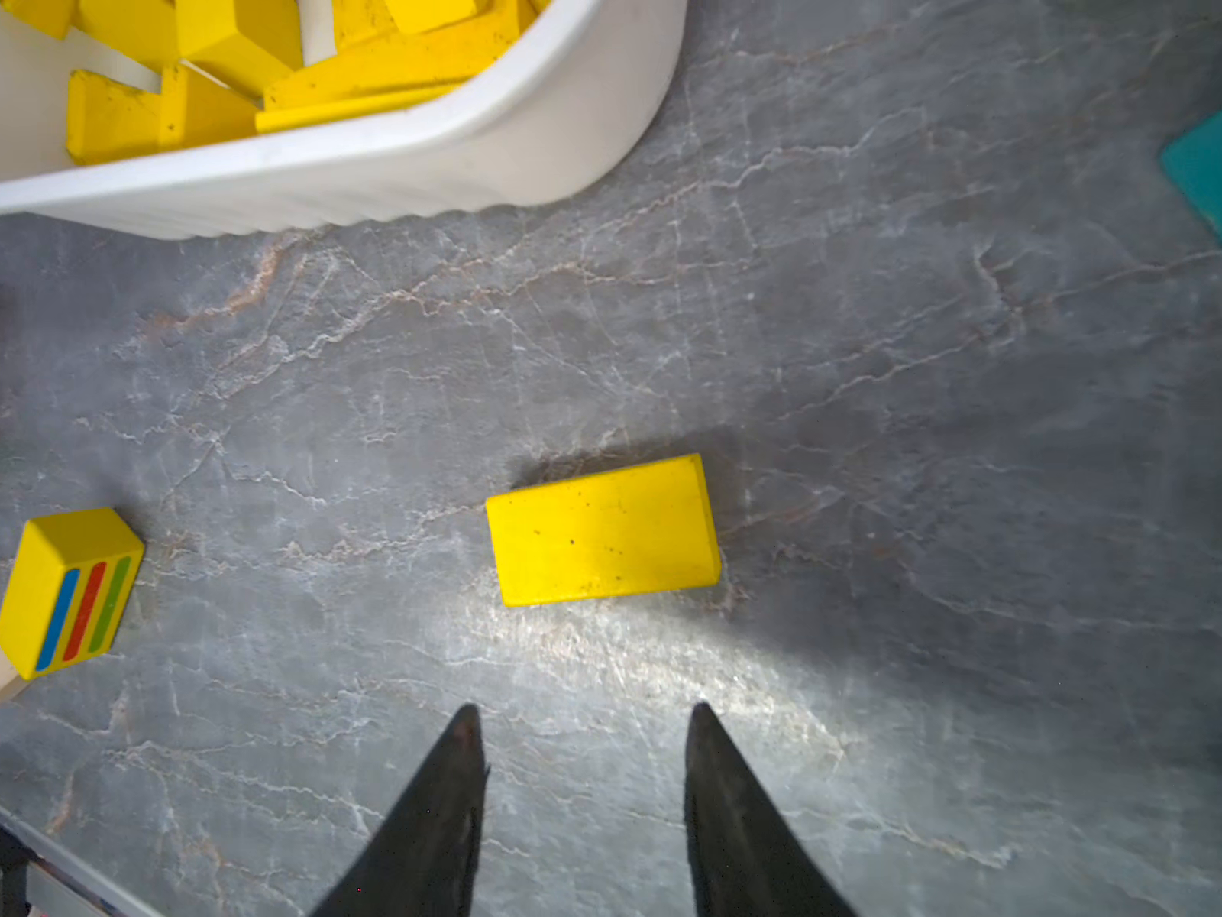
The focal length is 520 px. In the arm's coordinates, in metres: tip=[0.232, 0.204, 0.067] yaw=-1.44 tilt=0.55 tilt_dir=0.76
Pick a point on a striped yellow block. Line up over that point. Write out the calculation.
Striped yellow block: at (73, 592)
Spot straight below the gripper: (646, 631)
Offset right in the picture ≈ -0.224 m
Offset up in the picture ≈ -0.008 m, after correcting for the viewing angle (in raw pixels, the point is above the landing spot)
Picture right, in the arm's axes = (cos(yaw), sin(yaw)) = (cos(-1.44), sin(-1.44)) = (0.130, -0.991)
Picture up, in the arm's axes = (-sin(yaw), cos(yaw)) = (0.991, 0.130)
Move = offset right × picture right + offset up × picture up = -0.224 × (0.130, -0.991) + (-0.008) × (0.991, 0.130) = (-0.037, 0.221) m
Goal = tip + move = (0.232, 0.204) + (-0.037, 0.221) = (0.195, 0.425) m
Distance to move = √((-0.037)² + 0.221²) = 0.224 m
Lined up before the move (within 0.02 m)? 0.224 ≥ 0.02, so no
